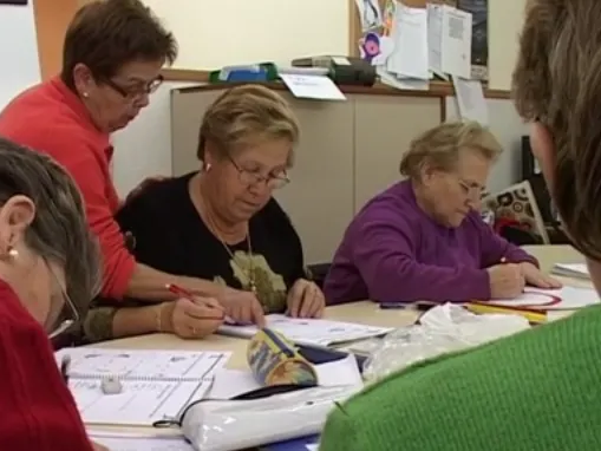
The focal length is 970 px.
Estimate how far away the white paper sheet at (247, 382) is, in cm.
151.5
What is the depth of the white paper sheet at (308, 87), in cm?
325.4
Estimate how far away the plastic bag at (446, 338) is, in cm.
166.1
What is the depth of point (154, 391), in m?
1.535
